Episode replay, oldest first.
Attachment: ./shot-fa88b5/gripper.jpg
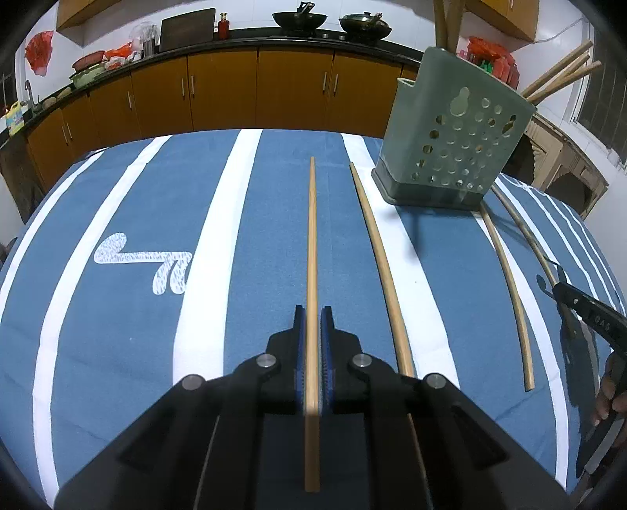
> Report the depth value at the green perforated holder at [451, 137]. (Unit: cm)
I'd estimate 15 cm.
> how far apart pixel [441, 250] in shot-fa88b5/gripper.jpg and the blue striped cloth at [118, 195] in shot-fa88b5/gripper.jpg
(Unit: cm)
Approximately 31 cm.
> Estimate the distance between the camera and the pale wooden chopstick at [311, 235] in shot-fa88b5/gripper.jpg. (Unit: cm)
17 cm.
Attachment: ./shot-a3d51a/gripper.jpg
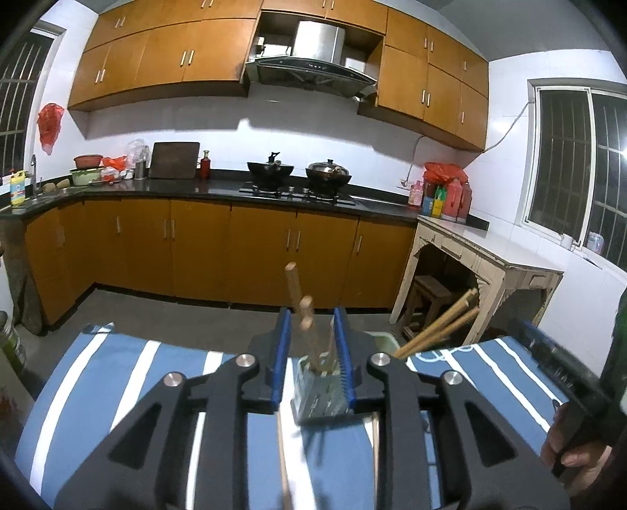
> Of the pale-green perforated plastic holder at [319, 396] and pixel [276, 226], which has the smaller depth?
The pale-green perforated plastic holder at [319, 396] is closer.
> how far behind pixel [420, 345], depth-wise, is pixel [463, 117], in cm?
120 cm, approximately.
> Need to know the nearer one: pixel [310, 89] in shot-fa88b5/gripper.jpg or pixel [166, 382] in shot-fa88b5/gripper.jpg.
Should be pixel [166, 382] in shot-fa88b5/gripper.jpg.
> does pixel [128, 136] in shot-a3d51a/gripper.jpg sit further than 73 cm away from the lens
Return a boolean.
True
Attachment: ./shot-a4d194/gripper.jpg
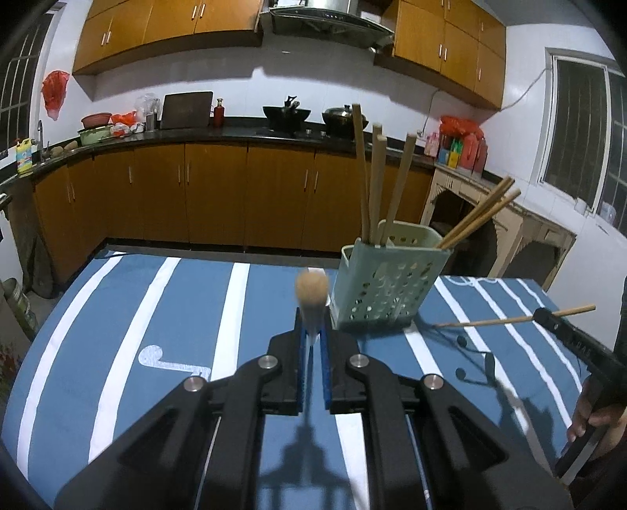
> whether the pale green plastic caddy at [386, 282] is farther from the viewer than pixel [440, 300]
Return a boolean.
False
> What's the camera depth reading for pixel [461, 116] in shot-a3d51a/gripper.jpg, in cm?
Roughly 146 cm from the viewpoint.
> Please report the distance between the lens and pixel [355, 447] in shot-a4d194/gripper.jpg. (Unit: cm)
I'd estimate 18 cm.
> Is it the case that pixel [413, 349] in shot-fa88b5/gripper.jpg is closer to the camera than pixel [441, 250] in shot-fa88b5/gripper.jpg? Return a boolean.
True
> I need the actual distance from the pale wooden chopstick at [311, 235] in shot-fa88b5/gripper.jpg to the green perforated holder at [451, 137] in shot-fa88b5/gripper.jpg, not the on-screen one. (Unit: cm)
They're about 14 cm apart.
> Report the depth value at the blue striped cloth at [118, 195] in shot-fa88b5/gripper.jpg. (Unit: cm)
The blue striped cloth at [118, 195] in shot-fa88b5/gripper.jpg sits about 18 cm away.
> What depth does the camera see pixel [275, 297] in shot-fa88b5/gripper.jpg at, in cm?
I'd say 14 cm.
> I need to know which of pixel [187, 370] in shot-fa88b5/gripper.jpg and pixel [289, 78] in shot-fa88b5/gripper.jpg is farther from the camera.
Pixel [289, 78] in shot-fa88b5/gripper.jpg, I'd say.
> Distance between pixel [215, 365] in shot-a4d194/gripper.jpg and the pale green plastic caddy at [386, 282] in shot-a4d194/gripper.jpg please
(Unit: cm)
roughly 22 cm
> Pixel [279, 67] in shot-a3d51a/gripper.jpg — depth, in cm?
Depth: 115 cm.
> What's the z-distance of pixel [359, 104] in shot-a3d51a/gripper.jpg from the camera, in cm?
I'd estimate 167 cm.
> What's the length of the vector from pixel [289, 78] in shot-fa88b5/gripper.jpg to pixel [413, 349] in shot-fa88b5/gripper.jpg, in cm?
I'd say 131 cm.
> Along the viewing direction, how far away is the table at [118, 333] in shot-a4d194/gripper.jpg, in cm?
23 cm.
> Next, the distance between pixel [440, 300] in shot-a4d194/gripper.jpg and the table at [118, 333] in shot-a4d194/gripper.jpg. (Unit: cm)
Close to 54 cm.
